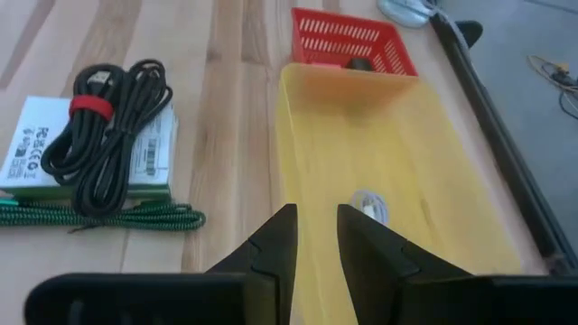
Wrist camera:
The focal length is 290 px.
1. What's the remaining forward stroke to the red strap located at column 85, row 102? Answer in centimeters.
Roughly 13.2 cm ahead of the tips.
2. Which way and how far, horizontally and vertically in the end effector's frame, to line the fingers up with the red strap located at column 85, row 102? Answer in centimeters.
Go 17.1 cm left and 2.2 cm up.
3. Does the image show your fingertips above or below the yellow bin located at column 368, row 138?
The fingertips appear below the yellow bin located at column 368, row 138 in the image.
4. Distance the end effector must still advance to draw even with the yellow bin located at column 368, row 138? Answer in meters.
I'd say 0.261 m.
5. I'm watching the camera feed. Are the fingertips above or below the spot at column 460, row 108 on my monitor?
The fingertips appear below the spot at column 460, row 108 in the image.
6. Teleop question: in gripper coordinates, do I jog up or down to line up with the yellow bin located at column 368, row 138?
Move the gripper down.
